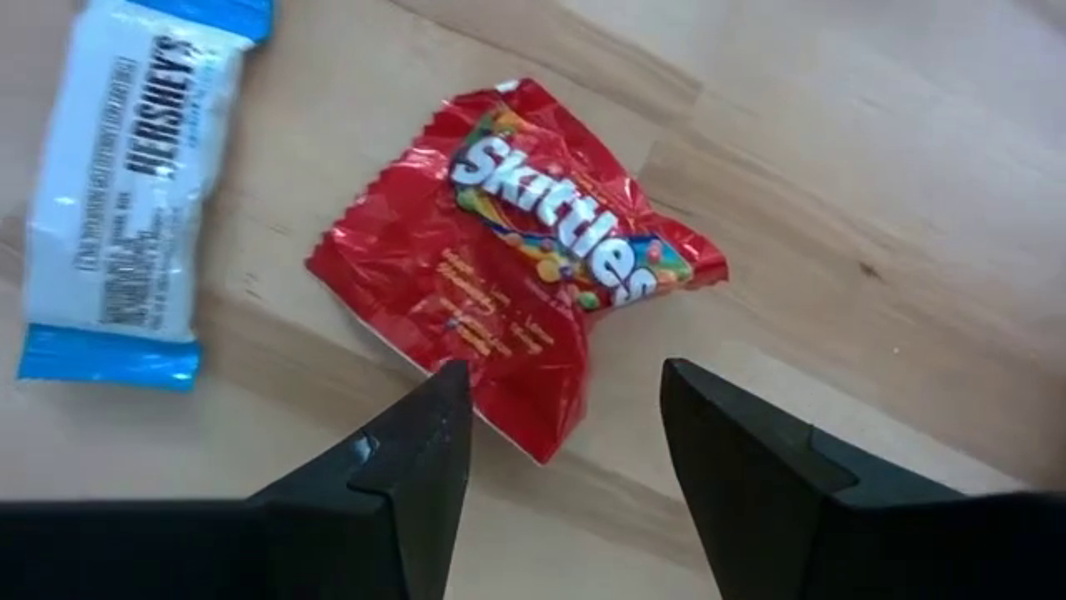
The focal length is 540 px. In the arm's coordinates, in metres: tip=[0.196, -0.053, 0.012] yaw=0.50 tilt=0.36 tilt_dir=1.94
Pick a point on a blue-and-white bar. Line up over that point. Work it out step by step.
Blue-and-white bar: at (144, 175)
Where the gripper would land: (576, 380)
Error right in the picture: about -0.092 m
Error up in the picture: about 0.044 m
Picture right, in the arm's axes = (cos(yaw), sin(yaw)) = (cos(0.50), sin(0.50)) = (0.878, 0.479)
Picture up, in the arm's axes = (-sin(yaw), cos(yaw)) = (-0.479, 0.878)
Move = error right * picture right + error up * picture up = -0.092 * (0.878, 0.479) + 0.044 * (-0.479, 0.878) = (-0.102, -0.005) m
New position = tip + move = (0.196, -0.053) + (-0.102, -0.005) = (0.094, -0.058) m
Length of the move = sqrt((-0.102)^2 + (-0.005)^2) = 0.102 m
Lined up before moving (within 0.02 m)? 0.102 >= 0.02, so no
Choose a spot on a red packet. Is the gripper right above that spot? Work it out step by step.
Red packet: at (533, 290)
Where the gripper would land: (576, 380)
Error right in the picture: about -0.010 m
Error up in the picture: about 0.020 m
Picture right, in the arm's axes = (cos(yaw), sin(yaw)) = (cos(0.50), sin(0.50)) = (0.878, 0.479)
Picture up, in the arm's axes = (-sin(yaw), cos(yaw)) = (-0.479, 0.878)
Move = error right * picture right + error up * picture up = -0.010 * (0.878, 0.479) + 0.020 * (-0.479, 0.878) = (-0.018, 0.013) m
New position = tip + move = (0.196, -0.053) + (-0.018, 0.013) = (0.178, -0.040) m
Length of the move = sqrt((-0.018)^2 + 0.013^2) = 0.022 m
Lined up (within 0.02 m)? 0.022 >= 0.02, so no
